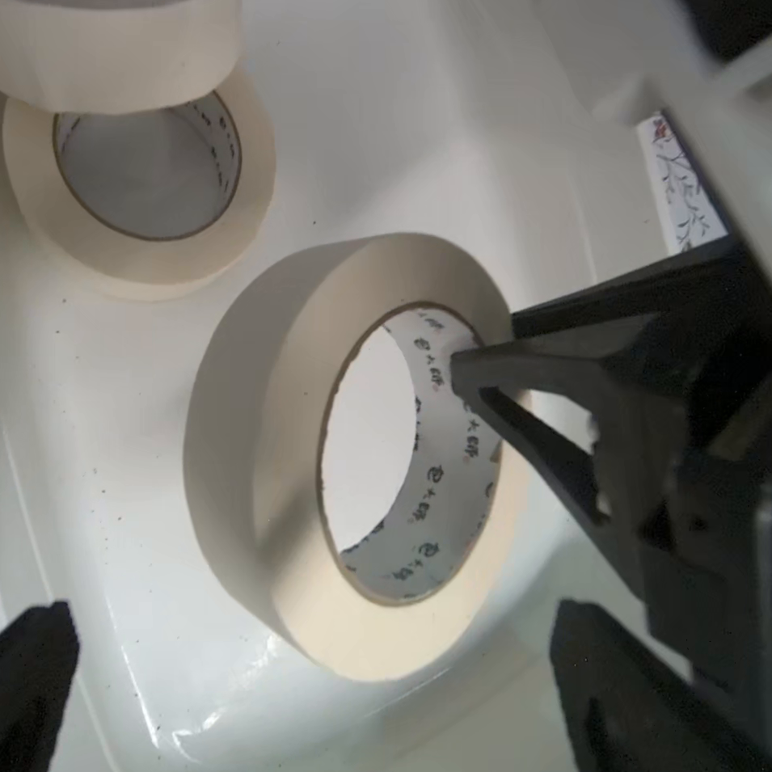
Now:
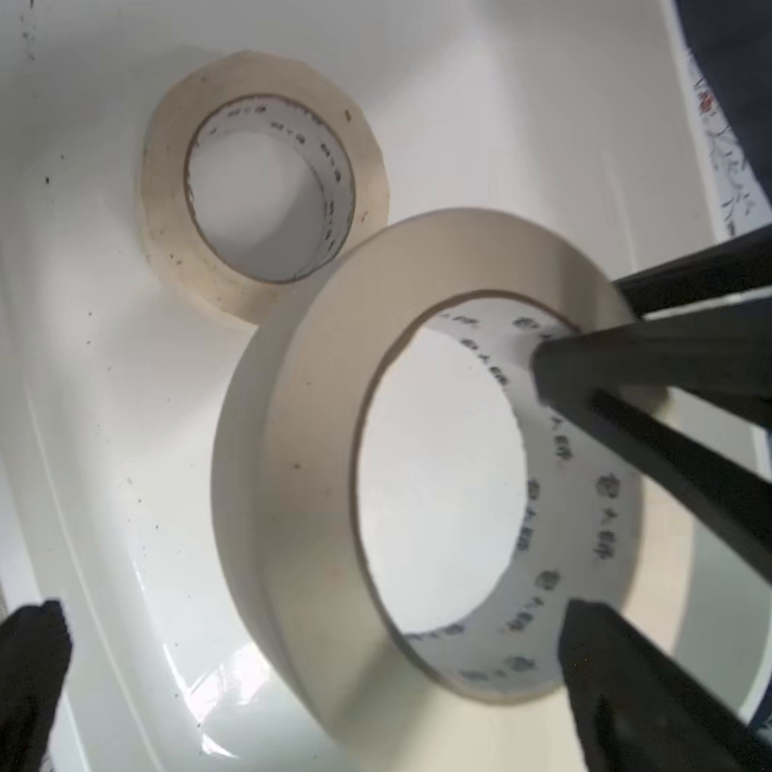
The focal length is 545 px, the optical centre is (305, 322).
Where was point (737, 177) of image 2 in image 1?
[693, 200]
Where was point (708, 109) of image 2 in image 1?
[662, 136]
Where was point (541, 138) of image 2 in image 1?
[504, 154]
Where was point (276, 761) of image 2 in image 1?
[241, 770]
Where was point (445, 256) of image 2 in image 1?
moved
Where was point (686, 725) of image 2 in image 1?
on the gripper
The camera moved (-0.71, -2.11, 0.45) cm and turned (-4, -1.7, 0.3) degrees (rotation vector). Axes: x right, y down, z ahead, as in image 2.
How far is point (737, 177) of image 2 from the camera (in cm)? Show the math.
Same point in image 1: (693, 200)
Lens distortion: small, but non-square pixels can throw off triangulation
Estimated depth ~ 41.0 cm
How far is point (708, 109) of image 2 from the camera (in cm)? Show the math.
Same point in image 1: (662, 136)
Lens distortion: small, but non-square pixels can throw off triangulation
Estimated depth ~ 40.3 cm
